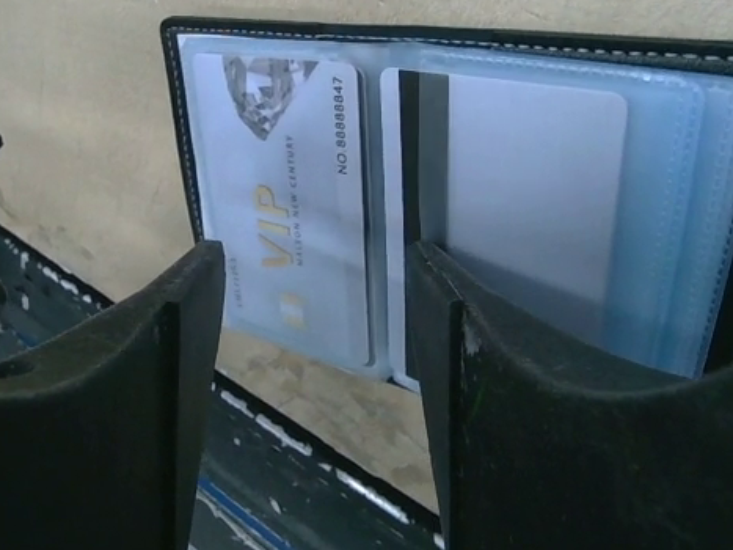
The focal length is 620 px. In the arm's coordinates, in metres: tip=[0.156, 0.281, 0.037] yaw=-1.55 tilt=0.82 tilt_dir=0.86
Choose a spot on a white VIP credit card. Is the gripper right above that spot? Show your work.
White VIP credit card: at (275, 123)
Spot straight below the gripper: (353, 230)
Error right in the image ≈ -0.022 m
Error up in the image ≈ 0.026 m
Image right, in the arm's axes = (cos(yaw), sin(yaw)) = (cos(-1.55), sin(-1.55)) = (0.021, -1.000)
Image up, in the arm's axes = (-sin(yaw), cos(yaw)) = (1.000, 0.021)
Move = error right × image right + error up × image up = -0.022 × (0.021, -1.000) + 0.026 × (1.000, 0.021) = (0.026, 0.023) m
Goal = tip + move = (0.156, 0.281) + (0.026, 0.023) = (0.182, 0.304) m
Length of the move = √(0.026² + 0.023²) = 0.035 m
Lined up (within 0.02 m)? 0.035 ≥ 0.02, so no
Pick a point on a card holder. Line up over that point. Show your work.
Card holder: at (705, 187)
Spot straight below the gripper: (353, 230)
Error right in the image ≈ 0.075 m
Error up in the image ≈ 0.031 m
Image right, in the arm's axes = (cos(yaw), sin(yaw)) = (cos(-1.55), sin(-1.55)) = (0.021, -1.000)
Image up, in the arm's axes = (-sin(yaw), cos(yaw)) = (1.000, 0.021)
Move = error right × image right + error up × image up = 0.075 × (0.021, -1.000) + 0.031 × (1.000, 0.021) = (0.033, -0.074) m
Goal = tip + move = (0.156, 0.281) + (0.033, -0.074) = (0.189, 0.207) m
Length of the move = √(0.033² + (-0.074)²) = 0.081 m
Already lined up (within 0.02 m)? 0.081 ≥ 0.02, so no
